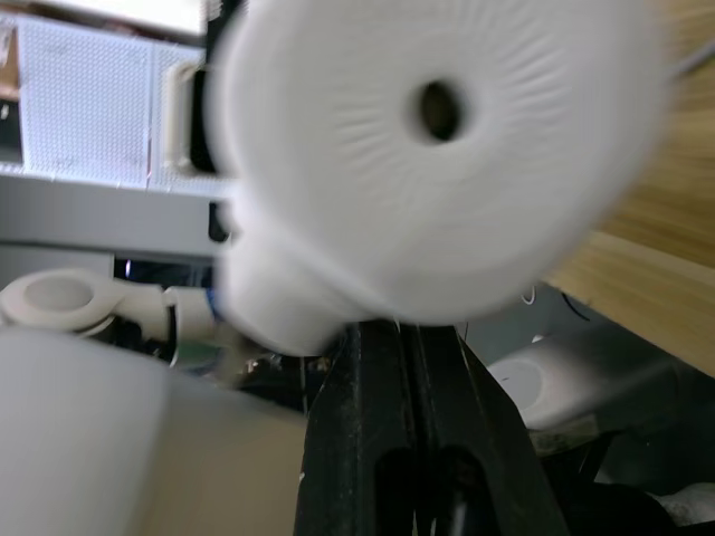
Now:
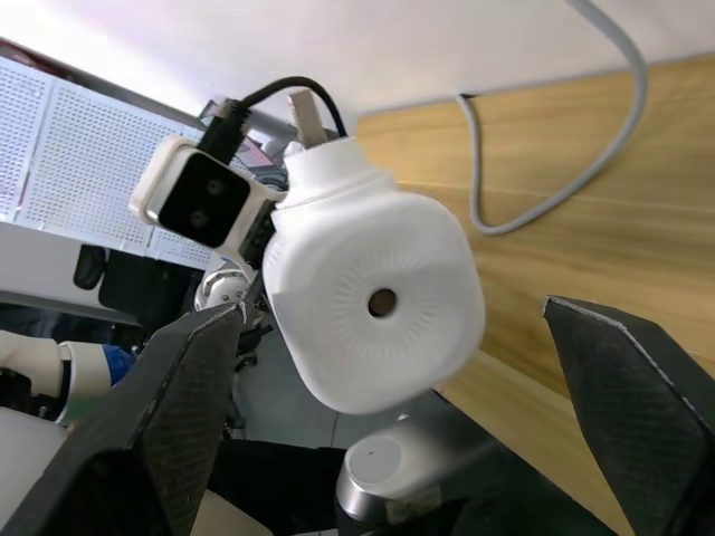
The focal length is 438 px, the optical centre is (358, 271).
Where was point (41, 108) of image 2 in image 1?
[147, 77]
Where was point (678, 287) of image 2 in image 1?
out of view
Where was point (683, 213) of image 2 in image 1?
out of view
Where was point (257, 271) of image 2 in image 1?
hidden
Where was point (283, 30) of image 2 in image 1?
out of view
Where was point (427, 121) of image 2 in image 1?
out of view
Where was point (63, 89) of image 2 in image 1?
[160, 54]
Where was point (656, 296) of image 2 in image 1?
out of view
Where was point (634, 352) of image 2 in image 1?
on the gripper
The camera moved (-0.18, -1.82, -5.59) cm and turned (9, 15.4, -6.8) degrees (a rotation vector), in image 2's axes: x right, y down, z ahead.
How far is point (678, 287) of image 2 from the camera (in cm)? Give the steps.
Same point in image 1: out of view, so can't triangulate
Estimated depth ≈ 24.0 cm
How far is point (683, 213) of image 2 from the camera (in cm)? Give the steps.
Same point in image 1: out of view, so can't triangulate
Estimated depth ≈ 24.8 cm
